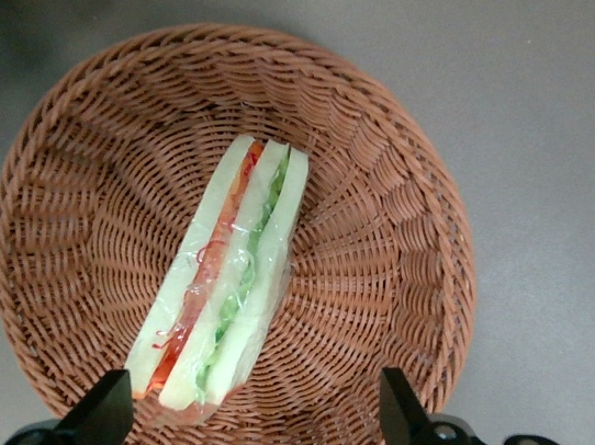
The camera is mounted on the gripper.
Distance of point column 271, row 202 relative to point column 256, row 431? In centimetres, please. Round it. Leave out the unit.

17

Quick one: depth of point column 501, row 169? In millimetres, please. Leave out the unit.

262

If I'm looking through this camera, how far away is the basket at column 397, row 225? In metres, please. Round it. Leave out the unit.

0.26

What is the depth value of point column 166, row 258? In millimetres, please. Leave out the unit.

294

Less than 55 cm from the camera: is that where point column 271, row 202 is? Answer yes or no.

yes

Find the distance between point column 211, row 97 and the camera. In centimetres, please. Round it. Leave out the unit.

27

